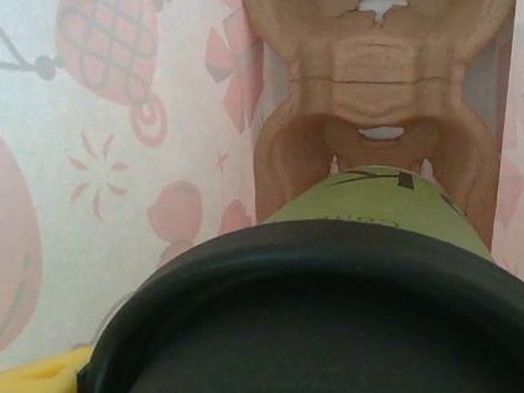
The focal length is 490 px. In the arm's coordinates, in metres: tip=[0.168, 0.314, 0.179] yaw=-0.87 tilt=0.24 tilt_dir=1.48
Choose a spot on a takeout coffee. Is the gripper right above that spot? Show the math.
Takeout coffee: pixel (352, 361)
Going straight down, the gripper lands at: (387, 164)
Gap right in the picture ≈ 0.007 m, ignoring height (the point only appears left of the landing spot because of the viewpoint)
Gap up in the picture ≈ 0.024 m, ignoring height (the point only appears below the landing spot because of the viewpoint)
Picture right, in the arm's axes = (cos(yaw), sin(yaw)) = (cos(-0.87), sin(-0.87)) = (0.645, -0.764)
Picture up, in the arm's axes = (-sin(yaw), cos(yaw)) = (0.764, 0.645)
Move = gap right · picture right + gap up · picture up = 0.007 · (0.645, -0.764) + 0.024 · (0.764, 0.645) = (0.023, 0.010) m
Target = tip + move = (0.168, 0.314) + (0.023, 0.010) = (0.191, 0.324) m
Distance to move = √(0.023² + 0.010²) = 0.025 m
Lined up (within 0.02 m)? 0.025 ≥ 0.02, so no
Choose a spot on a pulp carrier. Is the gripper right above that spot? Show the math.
Pulp carrier: pixel (377, 14)
Going straight down, the gripper lands at: (387, 164)
Gap right in the picture ≈ -0.006 m
Gap up in the picture ≈ 0.073 m
Picture right, in the arm's axes = (cos(yaw), sin(yaw)) = (cos(-0.87), sin(-0.87)) = (0.645, -0.764)
Picture up, in the arm's axes = (-sin(yaw), cos(yaw)) = (0.764, 0.645)
Move = gap right · picture right + gap up · picture up = -0.006 · (0.645, -0.764) + 0.073 · (0.764, 0.645) = (0.052, 0.052) m
Target = tip + move = (0.168, 0.314) + (0.052, 0.052) = (0.220, 0.366) m
Distance to move = √(0.052² + 0.052²) = 0.074 m
Lined up (within 0.02 m)? 0.074 ≥ 0.02, so no
